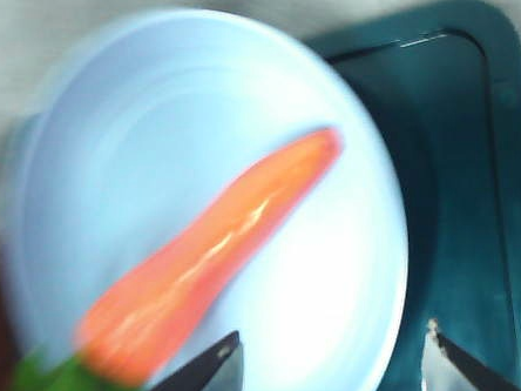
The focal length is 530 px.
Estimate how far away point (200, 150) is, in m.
0.226
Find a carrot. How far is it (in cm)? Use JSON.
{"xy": [141, 321], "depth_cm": 21.0}
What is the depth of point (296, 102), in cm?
19.8
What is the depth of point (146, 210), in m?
0.242
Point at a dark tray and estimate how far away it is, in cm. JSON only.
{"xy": [435, 71], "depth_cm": 19.4}
